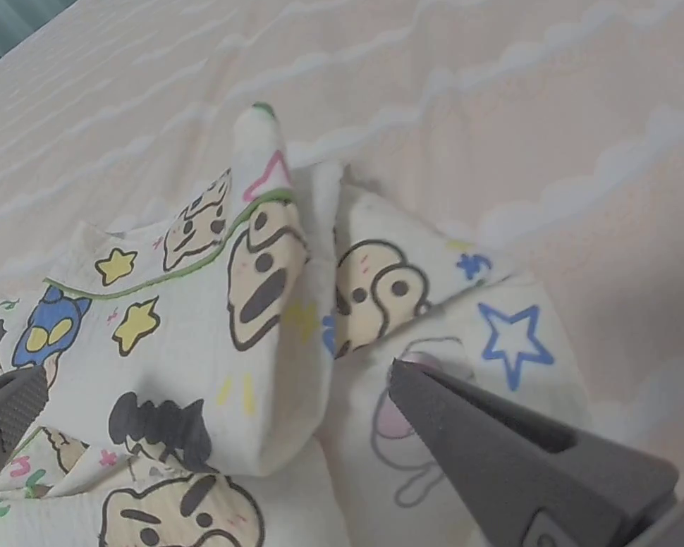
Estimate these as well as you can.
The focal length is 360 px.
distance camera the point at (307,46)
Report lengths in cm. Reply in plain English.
22.1 cm from the camera.
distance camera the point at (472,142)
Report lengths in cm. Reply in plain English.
15.8 cm from the camera.
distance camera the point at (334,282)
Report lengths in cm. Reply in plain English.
11.3 cm from the camera.
